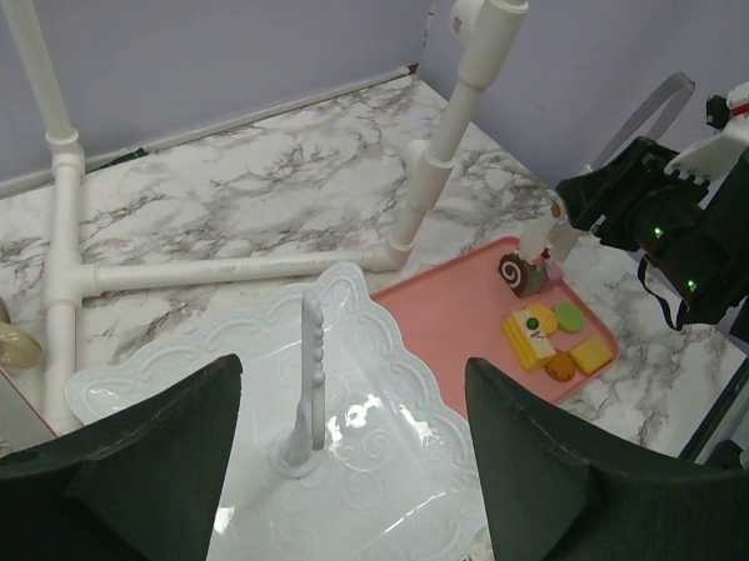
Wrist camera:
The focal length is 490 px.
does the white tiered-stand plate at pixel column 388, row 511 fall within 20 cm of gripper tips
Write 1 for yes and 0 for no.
1
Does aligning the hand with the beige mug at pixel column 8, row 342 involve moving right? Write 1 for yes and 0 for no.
0
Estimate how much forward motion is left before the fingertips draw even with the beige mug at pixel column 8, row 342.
Along where the gripper points, the separation between its tips and the beige mug at pixel column 8, row 342 is 15.0 cm.
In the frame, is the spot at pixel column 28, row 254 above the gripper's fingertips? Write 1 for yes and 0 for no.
1.
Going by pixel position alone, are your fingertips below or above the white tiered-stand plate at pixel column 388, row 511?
In the 2D image, the fingertips are above the white tiered-stand plate at pixel column 388, row 511.
